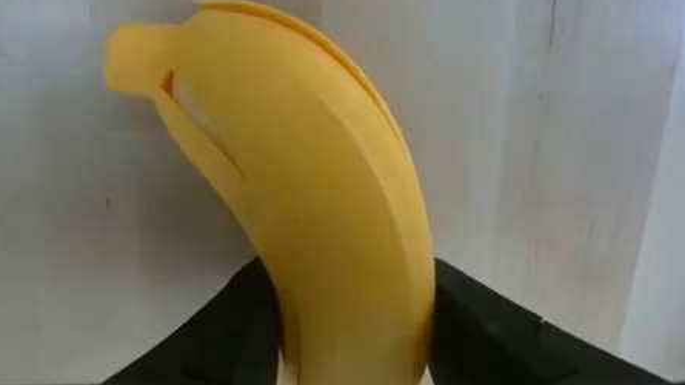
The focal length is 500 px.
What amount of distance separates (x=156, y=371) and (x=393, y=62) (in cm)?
7.8

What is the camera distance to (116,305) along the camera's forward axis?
0.110 m

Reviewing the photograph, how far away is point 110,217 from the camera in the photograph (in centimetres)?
10.3

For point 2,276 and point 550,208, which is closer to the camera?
point 2,276

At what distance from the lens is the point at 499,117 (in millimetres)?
120

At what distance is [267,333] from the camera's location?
0.082 metres

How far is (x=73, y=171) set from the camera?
98 mm

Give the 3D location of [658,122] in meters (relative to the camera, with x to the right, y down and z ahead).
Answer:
(0.080, -0.018, 0.132)

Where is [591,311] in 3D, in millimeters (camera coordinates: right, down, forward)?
(70, 34, 146)

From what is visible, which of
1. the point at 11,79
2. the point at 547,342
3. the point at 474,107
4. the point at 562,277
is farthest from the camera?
the point at 562,277

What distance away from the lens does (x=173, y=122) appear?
3.35 inches

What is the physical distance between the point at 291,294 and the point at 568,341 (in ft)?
0.140

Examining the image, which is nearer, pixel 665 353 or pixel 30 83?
pixel 30 83

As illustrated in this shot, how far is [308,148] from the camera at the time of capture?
7.8 centimetres

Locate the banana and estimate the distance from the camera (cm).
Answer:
[316,244], 8.2 cm

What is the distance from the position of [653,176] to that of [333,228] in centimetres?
10.1

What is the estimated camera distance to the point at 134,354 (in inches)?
4.54

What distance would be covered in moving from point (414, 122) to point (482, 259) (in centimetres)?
4.2
